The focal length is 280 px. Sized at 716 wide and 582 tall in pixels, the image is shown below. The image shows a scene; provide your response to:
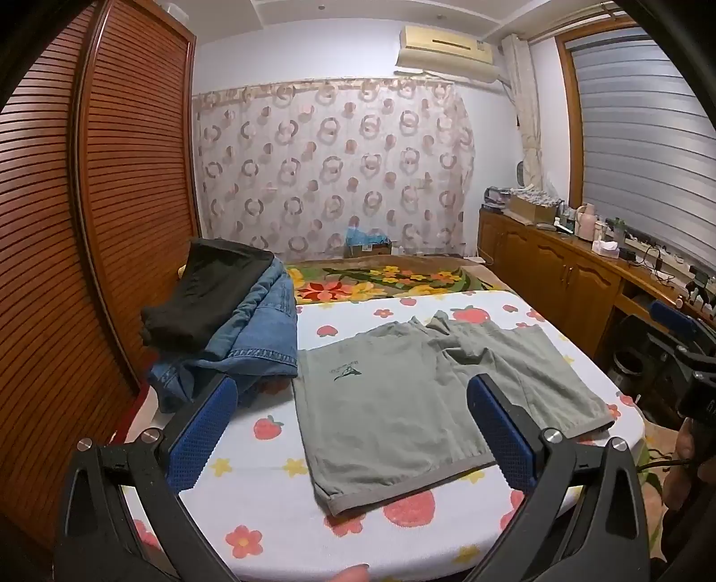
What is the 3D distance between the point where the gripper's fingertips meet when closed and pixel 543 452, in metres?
0.093

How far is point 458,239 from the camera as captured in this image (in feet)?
7.214

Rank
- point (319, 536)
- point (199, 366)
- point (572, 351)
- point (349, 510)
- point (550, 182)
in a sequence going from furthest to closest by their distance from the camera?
point (550, 182)
point (572, 351)
point (199, 366)
point (349, 510)
point (319, 536)

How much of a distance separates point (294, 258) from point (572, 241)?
2.034 metres

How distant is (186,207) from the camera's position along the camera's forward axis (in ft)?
3.502

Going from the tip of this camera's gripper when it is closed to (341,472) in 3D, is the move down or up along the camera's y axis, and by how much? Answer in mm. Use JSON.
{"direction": "down", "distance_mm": 122}

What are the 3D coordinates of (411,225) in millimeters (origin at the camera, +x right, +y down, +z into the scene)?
(488, -625, 2162)

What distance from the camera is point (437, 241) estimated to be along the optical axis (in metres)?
2.207

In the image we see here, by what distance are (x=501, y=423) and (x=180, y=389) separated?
0.302 metres

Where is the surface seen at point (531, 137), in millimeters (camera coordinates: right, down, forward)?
(1443, -1324, 1576)

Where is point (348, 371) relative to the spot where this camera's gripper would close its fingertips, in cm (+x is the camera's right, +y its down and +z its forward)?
(-0.2, 5.4, 22.7)

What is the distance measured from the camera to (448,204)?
2087 mm

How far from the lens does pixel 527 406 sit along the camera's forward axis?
268mm

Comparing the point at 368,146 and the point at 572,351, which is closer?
the point at 572,351

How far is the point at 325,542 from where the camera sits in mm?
164

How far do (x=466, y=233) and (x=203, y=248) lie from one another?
90.31 inches

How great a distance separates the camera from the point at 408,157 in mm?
1931

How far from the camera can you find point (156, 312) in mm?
288

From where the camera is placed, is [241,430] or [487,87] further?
[487,87]

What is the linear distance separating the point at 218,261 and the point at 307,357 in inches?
7.71

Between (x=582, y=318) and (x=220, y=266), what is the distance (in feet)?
5.438

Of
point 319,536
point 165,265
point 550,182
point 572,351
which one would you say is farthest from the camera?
point 550,182

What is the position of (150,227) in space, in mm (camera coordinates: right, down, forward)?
(-728, -276, 794)

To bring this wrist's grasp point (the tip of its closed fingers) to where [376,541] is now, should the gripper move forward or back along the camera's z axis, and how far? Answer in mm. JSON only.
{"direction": "forward", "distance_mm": 34}

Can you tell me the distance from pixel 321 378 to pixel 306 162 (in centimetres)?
196.6

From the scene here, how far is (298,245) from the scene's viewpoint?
2.175m

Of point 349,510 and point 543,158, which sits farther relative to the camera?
point 543,158
